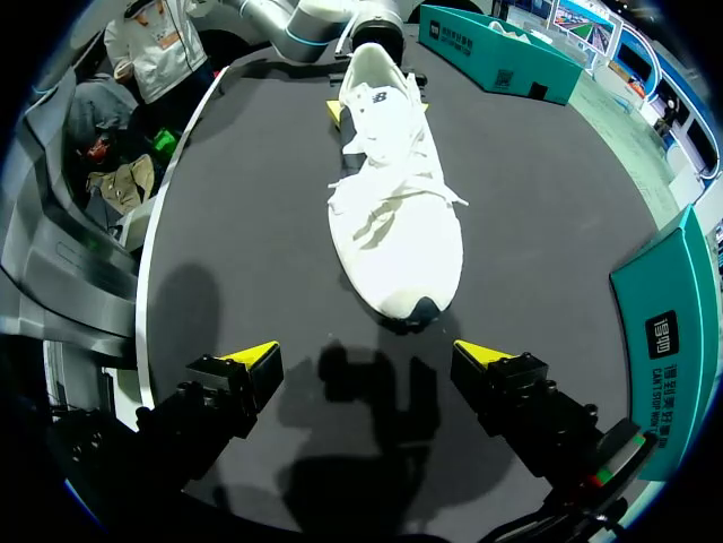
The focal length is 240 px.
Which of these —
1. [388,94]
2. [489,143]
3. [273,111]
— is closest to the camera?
[388,94]

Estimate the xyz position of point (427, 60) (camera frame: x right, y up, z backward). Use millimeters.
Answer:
(146, 480, -413)

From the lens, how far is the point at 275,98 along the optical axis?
36.4 centimetres

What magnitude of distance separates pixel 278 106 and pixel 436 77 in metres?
0.318

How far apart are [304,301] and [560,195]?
1.168ft

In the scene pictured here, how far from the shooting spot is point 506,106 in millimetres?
329

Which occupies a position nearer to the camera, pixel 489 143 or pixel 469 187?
pixel 469 187

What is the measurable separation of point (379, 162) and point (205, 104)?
1.988 ft

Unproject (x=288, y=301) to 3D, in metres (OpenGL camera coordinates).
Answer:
(-0.073, -0.038, -0.213)

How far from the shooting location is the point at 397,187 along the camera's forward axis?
0.151 m

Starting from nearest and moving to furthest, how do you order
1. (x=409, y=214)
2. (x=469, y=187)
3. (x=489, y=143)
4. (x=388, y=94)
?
(x=409, y=214), (x=388, y=94), (x=469, y=187), (x=489, y=143)

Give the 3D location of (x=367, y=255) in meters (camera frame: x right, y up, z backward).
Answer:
(0.001, 0.004, -0.164)

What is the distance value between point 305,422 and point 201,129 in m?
0.547

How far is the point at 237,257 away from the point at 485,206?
0.279 m

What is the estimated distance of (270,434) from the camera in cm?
16.4

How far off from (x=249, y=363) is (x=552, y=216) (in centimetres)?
33.6

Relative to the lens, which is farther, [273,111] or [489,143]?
[273,111]

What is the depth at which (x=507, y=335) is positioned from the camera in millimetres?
187

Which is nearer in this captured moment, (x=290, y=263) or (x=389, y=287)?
(x=389, y=287)

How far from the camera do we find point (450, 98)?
33.2 centimetres

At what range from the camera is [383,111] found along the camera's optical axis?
183 millimetres

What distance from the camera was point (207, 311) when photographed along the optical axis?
0.212m

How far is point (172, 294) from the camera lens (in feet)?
0.730
